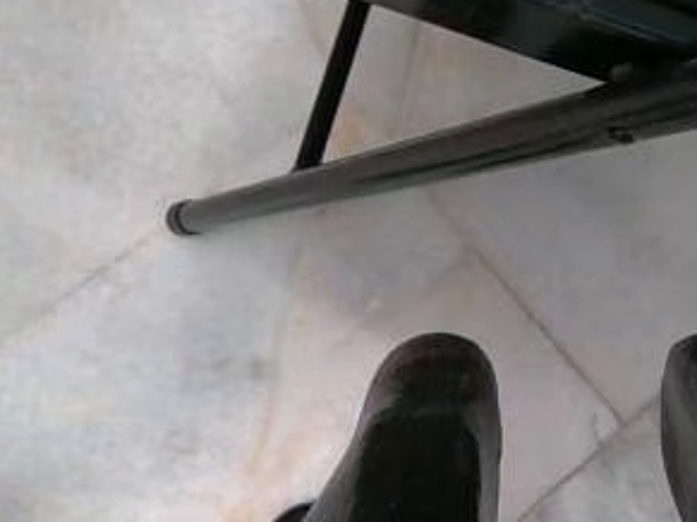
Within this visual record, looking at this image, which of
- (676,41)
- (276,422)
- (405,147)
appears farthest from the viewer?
(276,422)

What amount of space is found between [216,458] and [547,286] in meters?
0.26

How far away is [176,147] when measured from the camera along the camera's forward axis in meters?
0.70

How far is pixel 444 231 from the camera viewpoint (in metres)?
0.69

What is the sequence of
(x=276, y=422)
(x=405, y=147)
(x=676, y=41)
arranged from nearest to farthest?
(x=676, y=41), (x=405, y=147), (x=276, y=422)

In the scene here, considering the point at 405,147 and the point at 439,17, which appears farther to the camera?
the point at 405,147

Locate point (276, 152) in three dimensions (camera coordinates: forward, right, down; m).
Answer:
(0.701, -0.048, -0.076)

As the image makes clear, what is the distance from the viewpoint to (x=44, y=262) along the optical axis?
2.275 ft

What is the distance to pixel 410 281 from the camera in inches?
26.88

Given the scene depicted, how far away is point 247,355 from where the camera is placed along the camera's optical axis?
2.219ft

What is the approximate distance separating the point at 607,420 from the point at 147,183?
1.184ft

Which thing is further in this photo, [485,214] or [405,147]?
[485,214]

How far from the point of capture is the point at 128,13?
72.3 cm

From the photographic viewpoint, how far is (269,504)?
2.162 feet

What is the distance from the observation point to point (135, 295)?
0.69 m

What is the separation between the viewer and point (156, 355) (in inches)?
26.73

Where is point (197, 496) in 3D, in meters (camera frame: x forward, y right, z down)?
(0.662, -0.098, 0.158)

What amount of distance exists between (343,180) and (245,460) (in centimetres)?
26.9

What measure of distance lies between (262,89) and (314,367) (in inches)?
7.91

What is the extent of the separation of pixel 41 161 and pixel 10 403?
0.544 feet

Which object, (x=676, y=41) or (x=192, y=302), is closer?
(x=676, y=41)

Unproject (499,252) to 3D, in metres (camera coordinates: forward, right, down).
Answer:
(0.686, 0.109, -0.006)

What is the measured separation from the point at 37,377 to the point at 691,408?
64.1 cm
